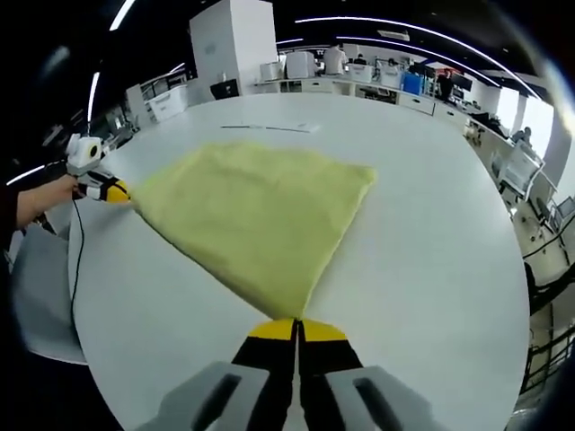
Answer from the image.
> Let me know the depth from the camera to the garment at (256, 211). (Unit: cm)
20.5 centimetres or so.
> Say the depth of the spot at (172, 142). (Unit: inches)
Roughly 18.6 inches.
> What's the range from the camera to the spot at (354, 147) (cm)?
Looks like 30.4 centimetres.
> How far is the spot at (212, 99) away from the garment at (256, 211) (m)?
Straight line: 3.228 metres.
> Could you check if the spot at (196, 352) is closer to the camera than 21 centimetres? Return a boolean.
true
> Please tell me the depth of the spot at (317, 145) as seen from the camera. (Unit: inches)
It's about 12.4 inches away.
